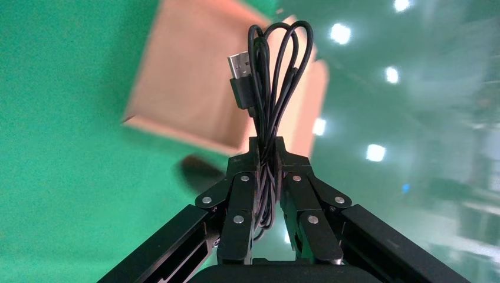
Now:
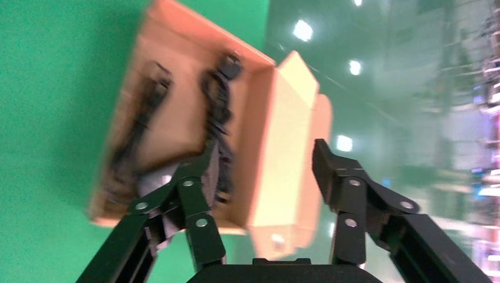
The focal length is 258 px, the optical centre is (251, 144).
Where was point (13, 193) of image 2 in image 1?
[93, 95]
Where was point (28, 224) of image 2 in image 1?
[100, 118]
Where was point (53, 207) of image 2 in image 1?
[115, 110]
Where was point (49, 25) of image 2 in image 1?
out of view
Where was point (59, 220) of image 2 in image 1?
[118, 120]
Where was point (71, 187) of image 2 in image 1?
[126, 99]
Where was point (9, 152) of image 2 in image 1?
[92, 68]
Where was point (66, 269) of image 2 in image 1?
[120, 155]
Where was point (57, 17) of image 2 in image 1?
out of view
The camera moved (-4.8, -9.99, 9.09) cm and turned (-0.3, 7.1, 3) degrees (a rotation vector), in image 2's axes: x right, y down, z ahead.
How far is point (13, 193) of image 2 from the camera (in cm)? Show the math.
Same point in image 1: (93, 95)
Lens distortion: small
Corrected for the turn = (93, 95) rotated by (0.3, -7.1, -3) degrees = (42, 99)
Disparity in y = 99 − 193 = -94 px
Pixels from centre = 99 − 144 = -45 px
Depth = (focal length × move down − pixels from centre × move ahead) ÷ disparity = (258 × (-9.99) − (-45) × 9.09) ÷ (-94) = (-2577.42 − (-409.05)) ÷ (-94) = -2168.37 ÷ (-94) = 23.1 cm
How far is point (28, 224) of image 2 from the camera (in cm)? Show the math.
Same point in image 1: (100, 118)
Lens distortion: small
Corrected for the turn = (100, 118) rotated by (0.3, -7.1, -3) degrees = (52, 124)
Disparity in y = 124 − 224 = -100 px
Pixels from centre = 124 − 144 = -20 px
Depth = (focal length × move down − pixels from centre × move ahead) ÷ disparity = (258 × (-9.99) − (-20) × 9.09) ÷ (-100) = (-2577.42 − (-181.8)) ÷ (-100) = -2395.62 ÷ (-100) = 24.0 cm
